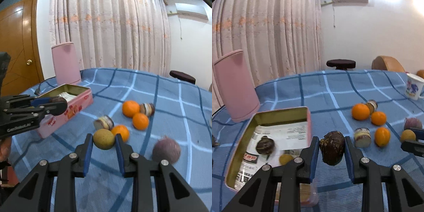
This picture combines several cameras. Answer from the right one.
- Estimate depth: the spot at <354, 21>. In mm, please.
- About 1834 millimeters
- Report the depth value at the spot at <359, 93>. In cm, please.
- About 39.2 centimeters
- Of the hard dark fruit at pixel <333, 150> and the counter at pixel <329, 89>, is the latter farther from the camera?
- Yes
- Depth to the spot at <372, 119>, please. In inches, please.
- About 9.3 inches
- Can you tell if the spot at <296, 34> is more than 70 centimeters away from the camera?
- Yes
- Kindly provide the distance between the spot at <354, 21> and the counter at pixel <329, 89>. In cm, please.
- About 250.5 centimeters
